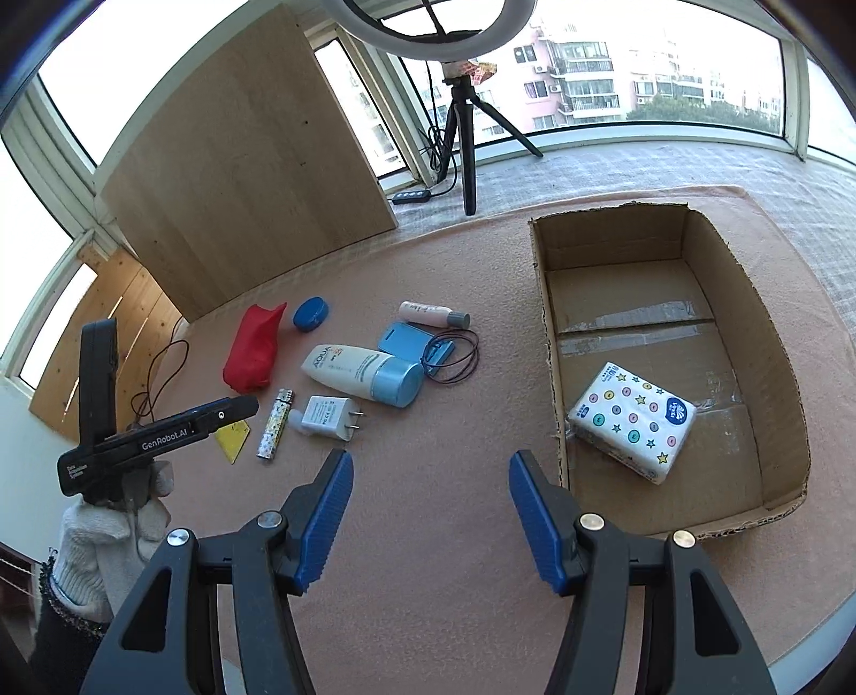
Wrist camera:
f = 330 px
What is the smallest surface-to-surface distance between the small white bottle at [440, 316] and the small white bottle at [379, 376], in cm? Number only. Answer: 5
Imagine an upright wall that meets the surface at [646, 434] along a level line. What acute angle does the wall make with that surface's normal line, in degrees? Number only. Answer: 5
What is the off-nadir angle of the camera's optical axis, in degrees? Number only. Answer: 41
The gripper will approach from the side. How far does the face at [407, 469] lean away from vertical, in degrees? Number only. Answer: 90
